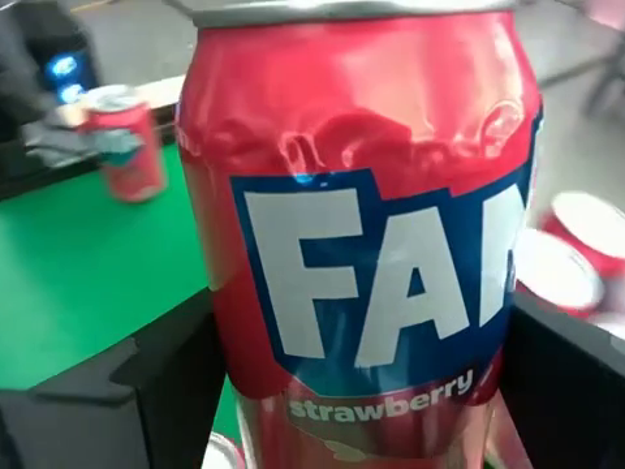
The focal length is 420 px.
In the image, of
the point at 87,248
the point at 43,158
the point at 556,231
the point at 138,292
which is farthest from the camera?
the point at 43,158

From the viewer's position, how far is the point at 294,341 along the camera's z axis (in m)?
0.065

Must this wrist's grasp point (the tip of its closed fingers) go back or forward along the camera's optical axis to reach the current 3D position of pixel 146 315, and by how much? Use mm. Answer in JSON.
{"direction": "forward", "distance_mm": 293}

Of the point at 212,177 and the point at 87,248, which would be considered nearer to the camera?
the point at 212,177

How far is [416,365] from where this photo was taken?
0.218ft

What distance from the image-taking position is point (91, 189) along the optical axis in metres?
0.520

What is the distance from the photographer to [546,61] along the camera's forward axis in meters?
2.998

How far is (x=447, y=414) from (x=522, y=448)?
0.248 metres

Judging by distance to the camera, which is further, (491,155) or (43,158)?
(43,158)

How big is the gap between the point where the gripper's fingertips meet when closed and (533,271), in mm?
181

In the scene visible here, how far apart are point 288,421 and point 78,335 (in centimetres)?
37.7

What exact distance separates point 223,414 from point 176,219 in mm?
237

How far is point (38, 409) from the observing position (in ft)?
0.142

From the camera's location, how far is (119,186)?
483mm

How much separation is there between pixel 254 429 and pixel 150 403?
0.088ft

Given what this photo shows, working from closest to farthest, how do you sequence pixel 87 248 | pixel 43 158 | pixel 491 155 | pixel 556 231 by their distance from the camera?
pixel 491 155
pixel 556 231
pixel 87 248
pixel 43 158

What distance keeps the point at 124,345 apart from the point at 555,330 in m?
0.076

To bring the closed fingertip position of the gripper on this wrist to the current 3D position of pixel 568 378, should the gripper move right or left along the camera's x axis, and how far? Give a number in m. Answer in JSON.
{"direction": "right", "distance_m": 0.030}

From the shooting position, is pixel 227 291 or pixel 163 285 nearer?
pixel 227 291

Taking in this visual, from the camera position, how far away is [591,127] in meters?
2.402

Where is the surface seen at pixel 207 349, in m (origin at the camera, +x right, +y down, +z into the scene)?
(-0.021, 0.023, 0.086)

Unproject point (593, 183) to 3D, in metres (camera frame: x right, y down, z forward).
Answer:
(1.392, -0.255, 2.032)

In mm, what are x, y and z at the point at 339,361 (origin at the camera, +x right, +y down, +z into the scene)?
(4, 20, 65)

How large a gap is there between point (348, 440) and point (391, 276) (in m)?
0.032

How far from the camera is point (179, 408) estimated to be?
0.074 metres

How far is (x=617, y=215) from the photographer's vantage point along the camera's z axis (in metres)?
0.288

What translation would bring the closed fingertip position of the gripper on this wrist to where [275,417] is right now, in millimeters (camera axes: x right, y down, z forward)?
(-21, 14, -34)
